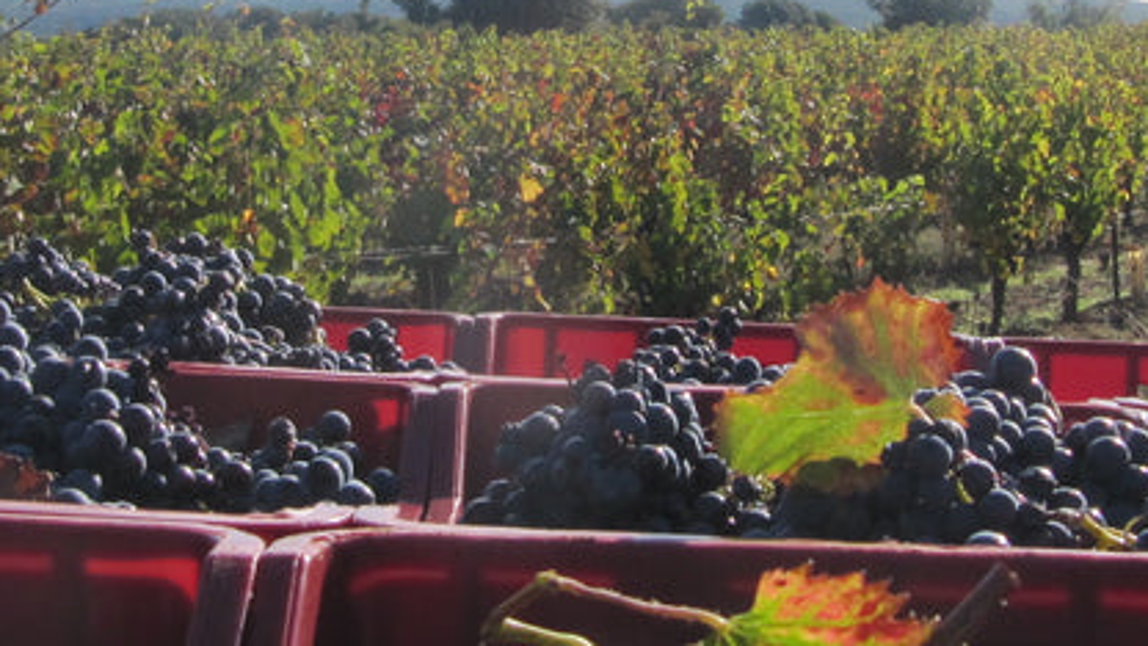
Q: What distance separates the green vine leaf located at (843, 387) from the camera?
A: 29.3 in.
Q: By what amount is the red plastic crate located at (1055, 365) deeper than the spot at pixel (867, 401)?
A: 21.7 in.
Q: depth of the spot at pixel (109, 581)
A: 26.8 in.
